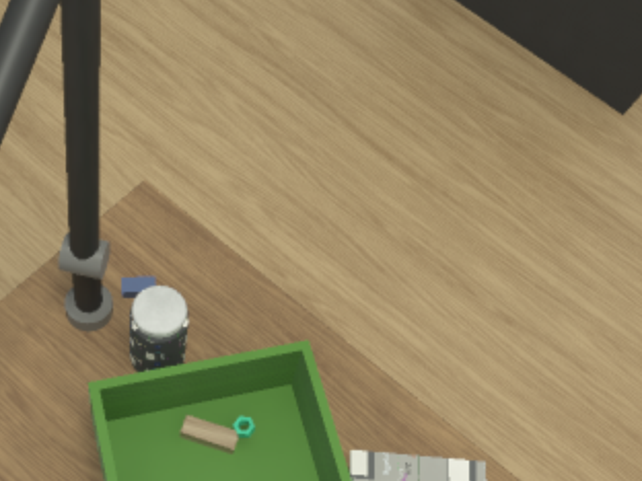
The camera is separated from the block near [208, 434] by 1.42 m.
The camera is separated from the jar near [157, 329] by 1.36 m.
The camera is separated from the spot at pixel [287, 434] by 1.47 m.
The camera is separated from the spot at pixel [398, 373] by 2.28 m.
The camera is separated from the spot at pixel [334, 112] by 2.63 m.
The camera is separated from the spot at pixel [163, 410] by 1.46 m.
